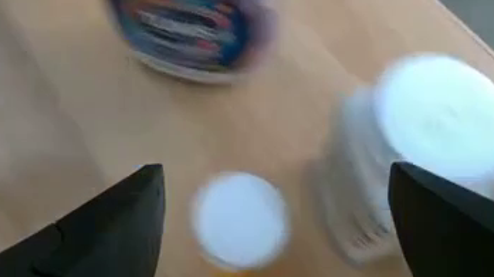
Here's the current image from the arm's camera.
Query: gripper aperture needed for the white cap at (239, 215)?
Result: about 0.027m
Query: I'd like the distance from the camera to the white cap at (239, 215).
Result: about 0.129m
